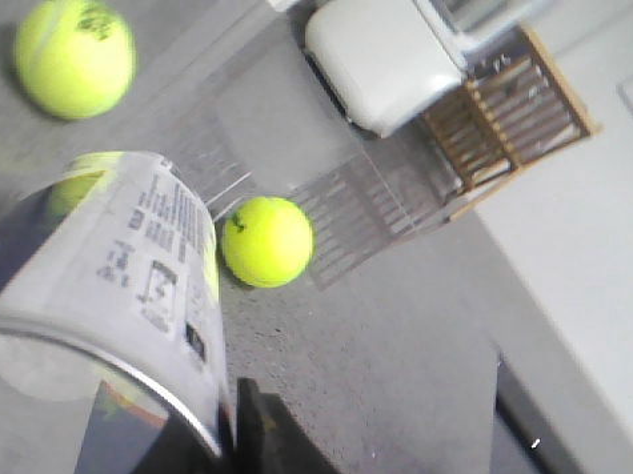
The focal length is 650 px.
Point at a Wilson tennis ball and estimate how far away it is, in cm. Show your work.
Pixel: (76, 56)
Opposite edges: (15, 59), (135, 59)
Apparent span = 135 − 15 = 120 px
Actual span ≈ 6.9 cm
Distance from the camera = focal length × actual span / apparent span = 650 × 6.9 / 120 = 37.4 cm
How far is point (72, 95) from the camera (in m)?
0.374
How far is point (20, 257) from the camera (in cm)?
11.9
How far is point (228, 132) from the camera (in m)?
0.607
